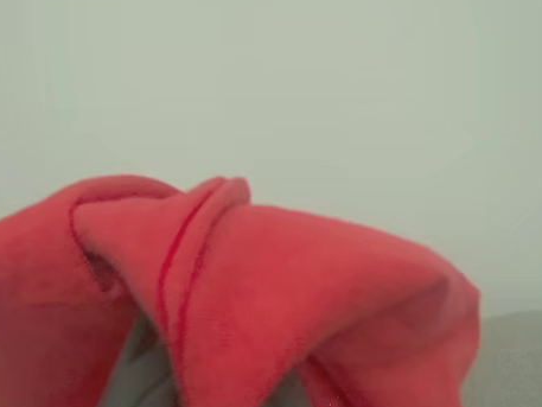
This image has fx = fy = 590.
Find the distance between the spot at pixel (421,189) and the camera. ~63.7 cm
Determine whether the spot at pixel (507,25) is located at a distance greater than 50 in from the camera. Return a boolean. false
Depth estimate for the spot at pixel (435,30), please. ~57.5 cm
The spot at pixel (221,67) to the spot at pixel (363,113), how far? ~15.1 cm
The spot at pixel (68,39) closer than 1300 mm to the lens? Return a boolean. true
